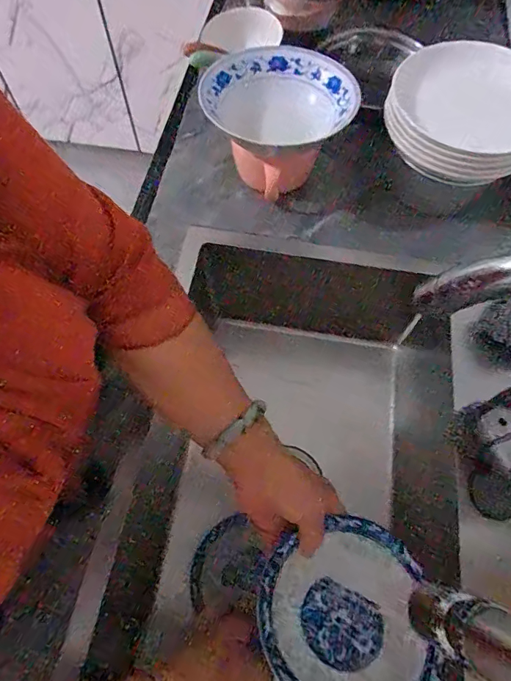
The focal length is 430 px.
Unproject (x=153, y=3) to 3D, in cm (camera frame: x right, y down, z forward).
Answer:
(-27.5, -90.7, 115.3)

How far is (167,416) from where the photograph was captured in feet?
1.198

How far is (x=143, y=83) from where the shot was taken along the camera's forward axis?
1.355 m

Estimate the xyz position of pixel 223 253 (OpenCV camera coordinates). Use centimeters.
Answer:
(-4.4, -11.9, 58.8)

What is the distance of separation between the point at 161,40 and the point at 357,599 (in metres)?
1.411

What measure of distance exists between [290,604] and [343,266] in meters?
0.391

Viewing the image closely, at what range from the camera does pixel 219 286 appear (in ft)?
2.039

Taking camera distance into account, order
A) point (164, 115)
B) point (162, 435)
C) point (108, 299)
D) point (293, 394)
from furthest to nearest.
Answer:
point (164, 115) → point (293, 394) → point (162, 435) → point (108, 299)

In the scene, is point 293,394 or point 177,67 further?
point 177,67

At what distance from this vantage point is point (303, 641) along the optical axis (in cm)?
37.0

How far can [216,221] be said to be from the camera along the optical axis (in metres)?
0.647

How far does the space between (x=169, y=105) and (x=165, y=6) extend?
27.4 cm

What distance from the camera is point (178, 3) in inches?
44.65

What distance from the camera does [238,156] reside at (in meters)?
0.581

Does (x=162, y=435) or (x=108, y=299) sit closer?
(x=108, y=299)

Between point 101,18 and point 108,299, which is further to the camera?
point 101,18

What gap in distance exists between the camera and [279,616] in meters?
0.377

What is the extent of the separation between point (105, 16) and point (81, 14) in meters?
0.068

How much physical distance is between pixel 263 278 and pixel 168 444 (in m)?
0.300

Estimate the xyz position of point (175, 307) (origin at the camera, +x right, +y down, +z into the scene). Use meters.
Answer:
(-0.064, -0.026, 0.339)

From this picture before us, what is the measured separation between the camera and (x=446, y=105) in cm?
58.4

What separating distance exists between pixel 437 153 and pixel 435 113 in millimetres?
112

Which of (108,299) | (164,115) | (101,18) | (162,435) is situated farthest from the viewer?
(164,115)
